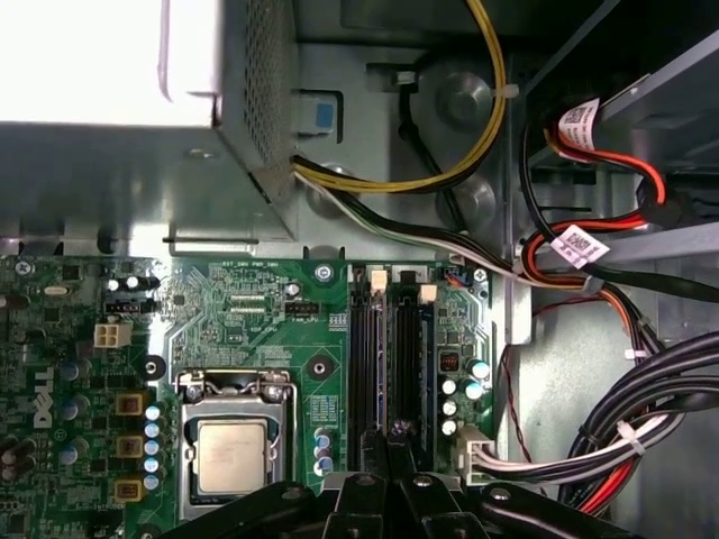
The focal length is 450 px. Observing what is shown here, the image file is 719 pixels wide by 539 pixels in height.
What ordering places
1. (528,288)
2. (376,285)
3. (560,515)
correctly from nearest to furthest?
1. (560,515)
2. (376,285)
3. (528,288)

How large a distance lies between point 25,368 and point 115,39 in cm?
19.0

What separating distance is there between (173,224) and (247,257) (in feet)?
0.168

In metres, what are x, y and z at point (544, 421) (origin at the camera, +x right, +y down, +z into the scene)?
(0.094, 0.075, 0.226)

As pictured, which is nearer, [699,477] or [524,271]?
[524,271]

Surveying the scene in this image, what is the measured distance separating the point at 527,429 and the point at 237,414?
143mm

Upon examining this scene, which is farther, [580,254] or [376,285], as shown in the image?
[376,285]

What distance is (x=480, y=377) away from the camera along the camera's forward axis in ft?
0.658

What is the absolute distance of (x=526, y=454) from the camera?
217mm

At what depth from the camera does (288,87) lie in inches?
6.44

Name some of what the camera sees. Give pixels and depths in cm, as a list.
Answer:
- processor socket (235, 450): 19.4 cm
- silver power-supply box (135, 112): 6.3 cm
- green motherboard (260, 303): 20.3 cm

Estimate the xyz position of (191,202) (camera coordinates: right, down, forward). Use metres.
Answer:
(-0.046, -0.020, 0.120)

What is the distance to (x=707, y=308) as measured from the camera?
166 millimetres

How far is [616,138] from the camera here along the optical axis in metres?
0.174

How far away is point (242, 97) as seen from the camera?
80 mm

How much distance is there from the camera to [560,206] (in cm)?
21.9

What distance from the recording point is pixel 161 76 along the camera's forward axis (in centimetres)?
6.3

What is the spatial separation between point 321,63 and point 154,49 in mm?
173
